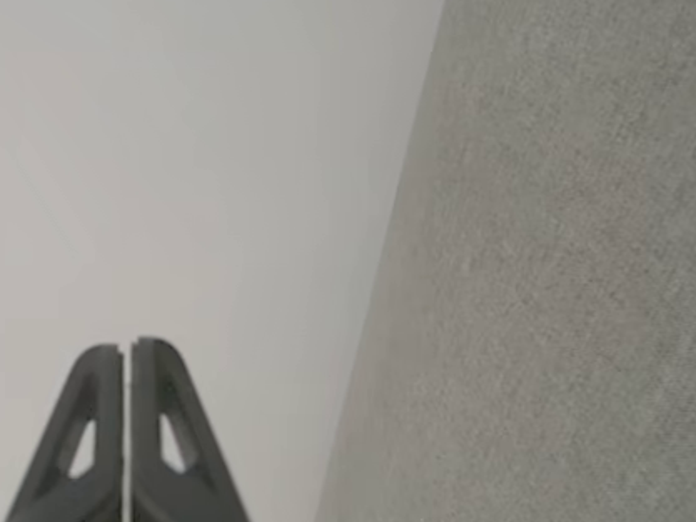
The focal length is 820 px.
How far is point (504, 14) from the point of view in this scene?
335 mm

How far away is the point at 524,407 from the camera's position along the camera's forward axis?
301mm

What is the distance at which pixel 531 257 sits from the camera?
0.303m

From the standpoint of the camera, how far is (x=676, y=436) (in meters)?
0.230

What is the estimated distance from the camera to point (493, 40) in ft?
1.121

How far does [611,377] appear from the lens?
0.840 ft

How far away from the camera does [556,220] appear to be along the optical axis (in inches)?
11.27

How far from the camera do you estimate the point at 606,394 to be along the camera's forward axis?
257 millimetres

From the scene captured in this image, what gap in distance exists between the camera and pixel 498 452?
1.048ft
